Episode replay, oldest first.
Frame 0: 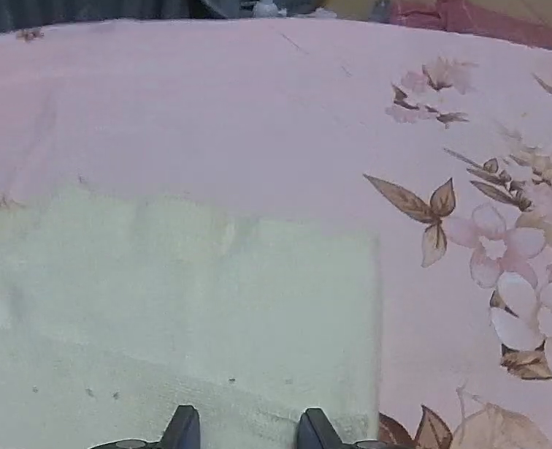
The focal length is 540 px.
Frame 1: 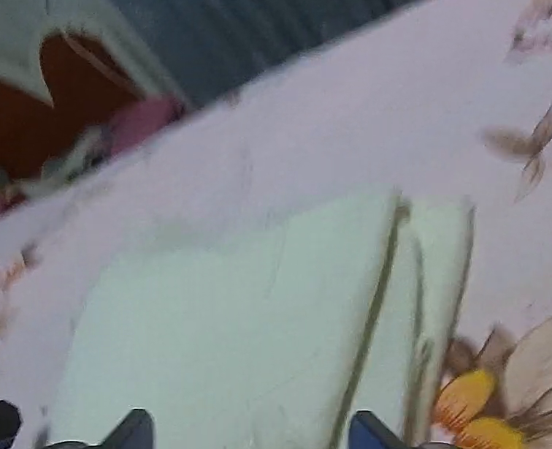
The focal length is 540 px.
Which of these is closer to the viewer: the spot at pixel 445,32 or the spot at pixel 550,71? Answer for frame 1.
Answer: The spot at pixel 550,71.
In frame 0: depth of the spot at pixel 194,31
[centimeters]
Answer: Depth: 40.0 cm.
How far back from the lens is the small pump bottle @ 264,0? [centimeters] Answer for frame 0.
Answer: 130.1 cm, roughly.
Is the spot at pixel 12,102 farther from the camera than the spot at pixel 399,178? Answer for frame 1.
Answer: yes
